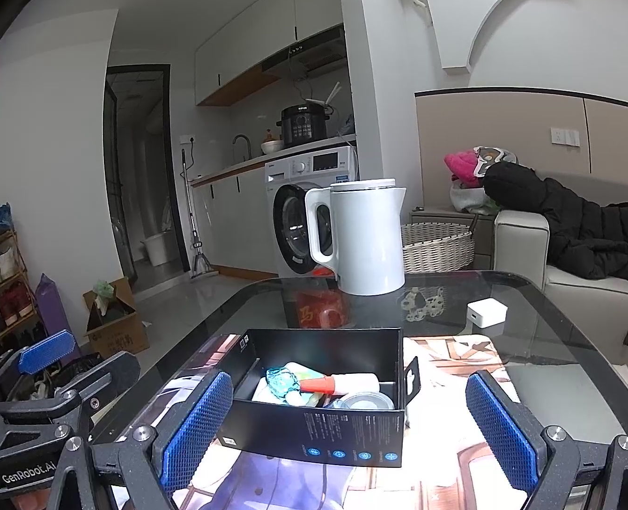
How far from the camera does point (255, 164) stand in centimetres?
185.3

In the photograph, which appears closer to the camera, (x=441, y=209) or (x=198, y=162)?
(x=441, y=209)

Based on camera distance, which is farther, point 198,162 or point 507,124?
point 198,162

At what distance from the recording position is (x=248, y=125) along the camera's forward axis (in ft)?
8.293

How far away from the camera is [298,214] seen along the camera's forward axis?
166.4cm

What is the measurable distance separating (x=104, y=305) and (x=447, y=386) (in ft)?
5.258

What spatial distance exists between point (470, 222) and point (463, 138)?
0.607m

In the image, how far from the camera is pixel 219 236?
2.401 meters

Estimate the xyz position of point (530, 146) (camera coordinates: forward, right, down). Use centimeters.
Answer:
(115.9, 114.0, -64.8)

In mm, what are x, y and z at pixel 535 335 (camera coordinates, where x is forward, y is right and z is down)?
(319, 326, 110)

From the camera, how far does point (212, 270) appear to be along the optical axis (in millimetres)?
2587

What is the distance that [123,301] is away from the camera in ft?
4.206

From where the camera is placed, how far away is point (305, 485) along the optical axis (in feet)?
0.588

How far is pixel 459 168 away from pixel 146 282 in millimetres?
2751

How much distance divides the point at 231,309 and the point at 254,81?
227.9cm

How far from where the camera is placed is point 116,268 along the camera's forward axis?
150.5cm

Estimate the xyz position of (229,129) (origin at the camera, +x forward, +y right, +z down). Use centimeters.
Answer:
(272.7, -90.8, -132.9)

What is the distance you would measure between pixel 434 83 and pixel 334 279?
1531 mm

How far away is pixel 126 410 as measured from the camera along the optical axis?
0.942ft

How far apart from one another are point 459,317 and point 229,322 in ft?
1.370

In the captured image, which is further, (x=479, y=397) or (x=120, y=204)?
(x=120, y=204)

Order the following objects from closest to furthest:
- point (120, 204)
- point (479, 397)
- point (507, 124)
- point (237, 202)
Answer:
point (479, 397)
point (507, 124)
point (237, 202)
point (120, 204)

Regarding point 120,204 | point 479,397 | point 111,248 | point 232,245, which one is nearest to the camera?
point 479,397
